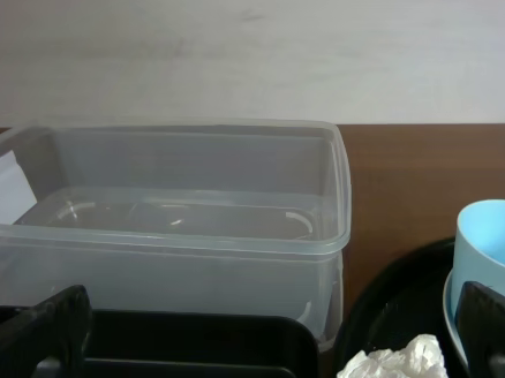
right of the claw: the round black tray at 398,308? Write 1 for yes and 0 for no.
1

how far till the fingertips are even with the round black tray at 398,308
14.9 centimetres

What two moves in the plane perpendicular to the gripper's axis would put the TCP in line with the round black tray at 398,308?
9.7 centimetres right and 15.7 centimetres down

